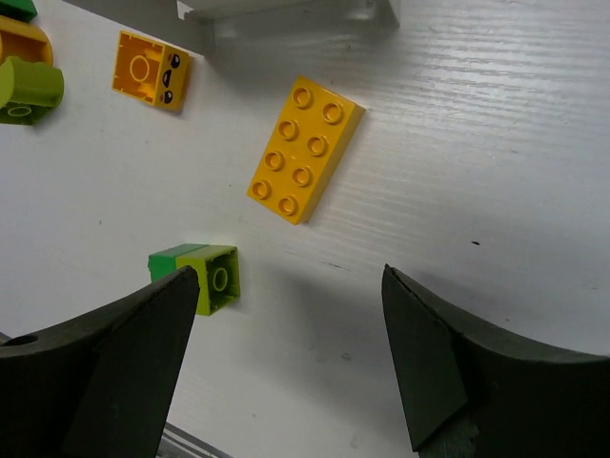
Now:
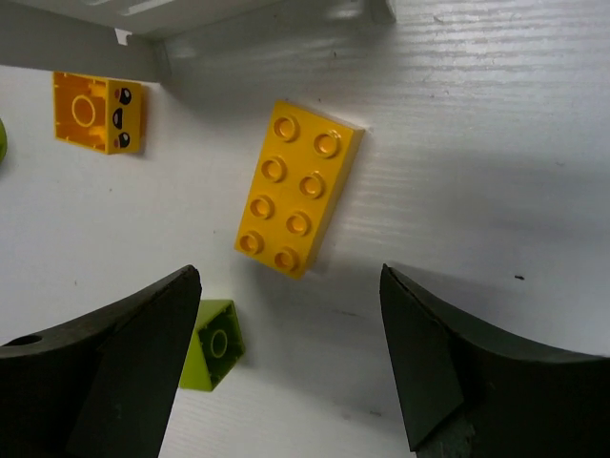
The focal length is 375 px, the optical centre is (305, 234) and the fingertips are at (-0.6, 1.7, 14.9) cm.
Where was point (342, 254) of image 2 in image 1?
[335, 212]
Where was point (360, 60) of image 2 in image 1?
[368, 54]
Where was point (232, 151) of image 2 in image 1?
[255, 117]
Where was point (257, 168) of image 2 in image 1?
[276, 127]
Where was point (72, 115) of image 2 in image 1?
[130, 71]
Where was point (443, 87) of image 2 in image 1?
[430, 81]
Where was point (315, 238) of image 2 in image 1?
[314, 190]
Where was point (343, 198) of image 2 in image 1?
[341, 162]
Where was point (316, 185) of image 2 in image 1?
[321, 145]
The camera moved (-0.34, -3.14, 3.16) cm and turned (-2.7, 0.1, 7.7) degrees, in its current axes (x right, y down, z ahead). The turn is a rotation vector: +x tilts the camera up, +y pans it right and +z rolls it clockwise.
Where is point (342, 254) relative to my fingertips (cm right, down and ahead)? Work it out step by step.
In image 1: (335, 212)
Lens distortion: small
With the camera's turn undone = (335, 212) rotated by (2.7, -0.1, -7.7) degrees = (330, 190)
Parallax in y = 190 - 254 = -64 px
Pixels from centre = 190 - 234 = -44 px
Depth = (focal length * move down - pixels from centre * move ahead) / parallax = (375 * (-3.14) - (-44) * 3.16) / (-64) = (-1177.5 - (-139.04)) / (-64) = -1038.46 / (-64) = 16.2 cm
Right of the camera = (x - centre x) * depth / focal length = (342 - 305) * 16.2 / 375 = 1.6 cm
Down from the camera = (y - centre y) * depth / focal length = (254 - 234) * 16.2 / 375 = 0.9 cm
From the fingertips = (right, down, depth) - fingertips = (1.6, 0.9, 16.2) - (-0.6, 1.7, 14.9) = (2.2, -0.8, 1.3) cm
If I closed now, would that point be between the fingertips? maybe
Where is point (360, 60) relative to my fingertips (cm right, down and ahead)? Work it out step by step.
In image 1: (368, 54)
Lens distortion: small
With the camera's turn undone = (368, 54) rotated by (2.7, -0.1, -7.7) degrees = (342, 25)
Parallax in y = 25 - 60 = -35 px
Pixels from centre = 25 - 234 = -209 px
Depth = (focal length * move down - pixels from centre * move ahead) / parallax = (375 * (-3.14) - (-209) * 3.16) / (-35) = (-1177.5 - (-660.44)) / (-35) = -517.06 / (-35) = 14.8 cm
Right of the camera = (x - centre x) * depth / focal length = (360 - 305) * 14.8 / 375 = 2.2 cm
Down from the camera = (y - centre y) * depth / focal length = (60 - 234) * 14.8 / 375 = -6.9 cm
From the fingertips = (right, down, depth) - fingertips = (2.2, -6.9, 14.8) - (-0.6, 1.7, 14.9) = (2.8, -8.6, -0.1) cm
If I closed now, would that point be between the fingertips? no
